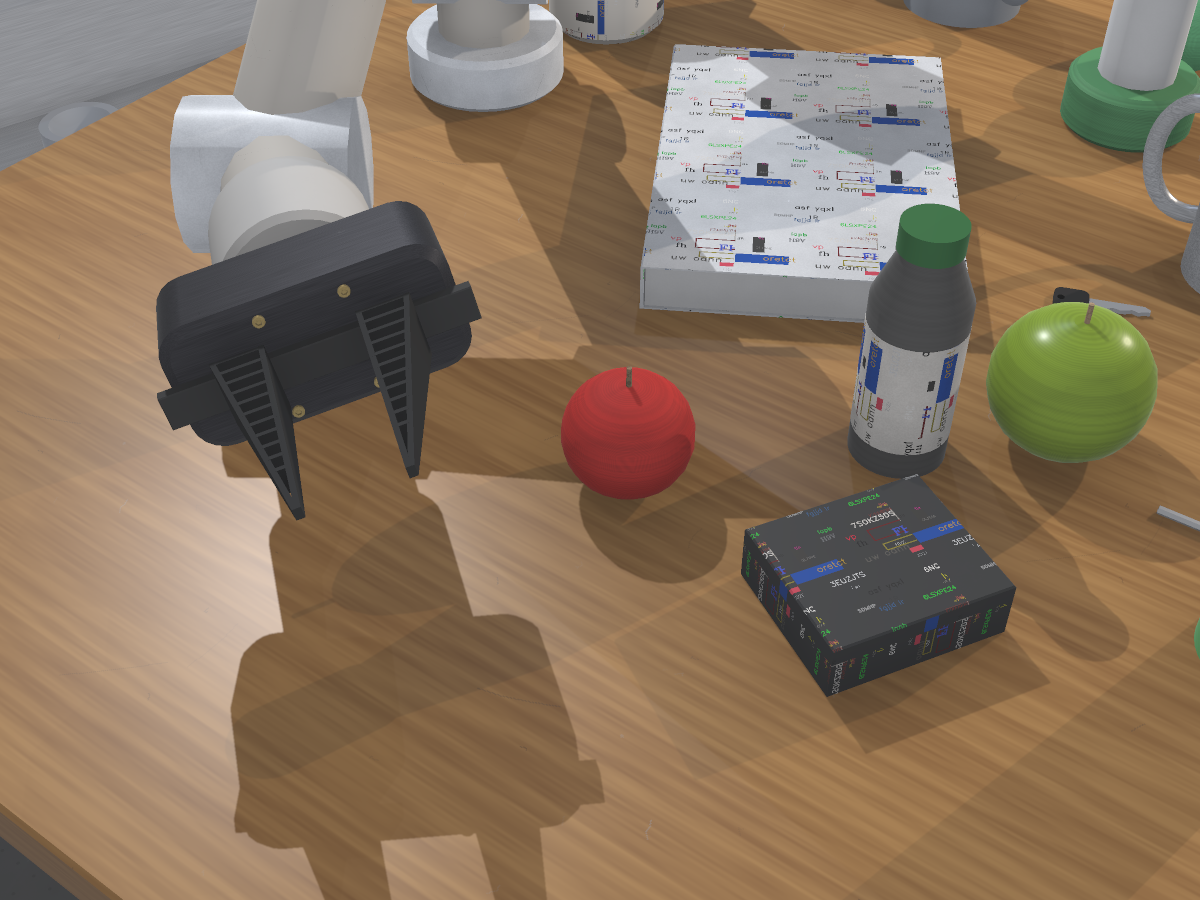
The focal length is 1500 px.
The depth of the key at [1085, 296] is 80.4 cm.
The box at [875, 583] and the key at [1085, 296] are 27.5 cm apart.
The segment joining the book at [790, 178] and the bottle at [914, 346] has a length of 22.5 cm.
Seen from the camera, the spot at [813, 237] lies at a depth of 80.3 cm.
The depth gap between the book at [790, 178] and the farther spot at [603, 43] is 17.5 cm.
Along the camera's viewing axis, the bottle at [914, 346] is 65.2 cm out.
From the spot at [966, 219] to the spot at [813, 237] it is 17.1 cm.
